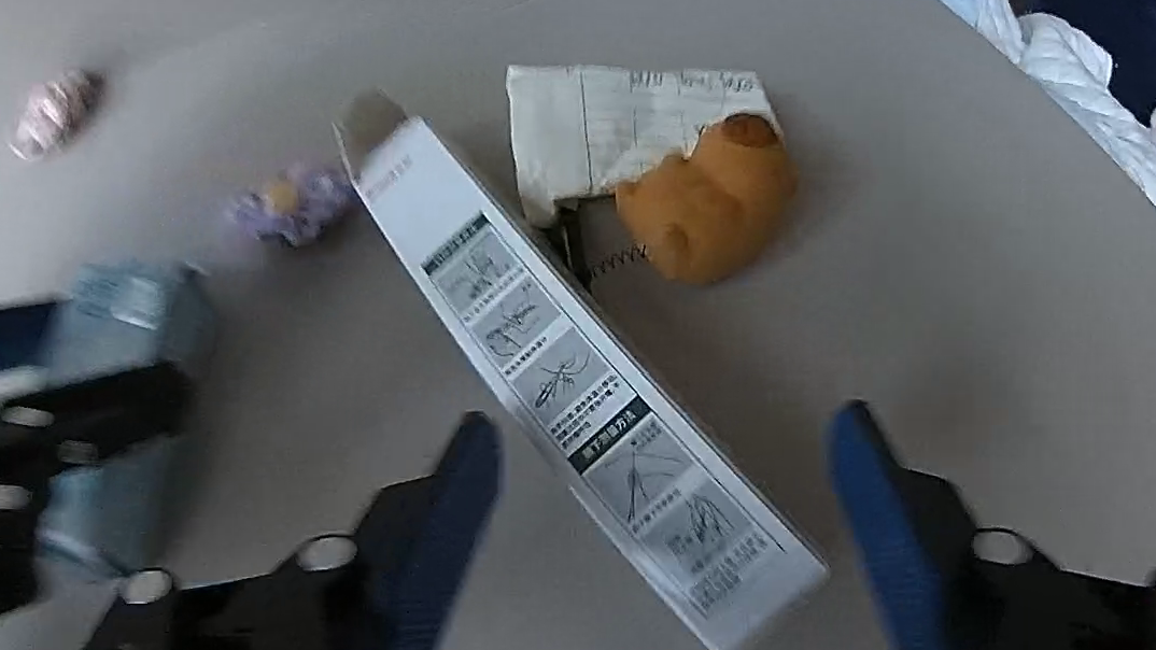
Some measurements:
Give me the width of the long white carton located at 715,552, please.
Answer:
0.025 meters
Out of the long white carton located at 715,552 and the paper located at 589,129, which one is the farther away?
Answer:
the paper
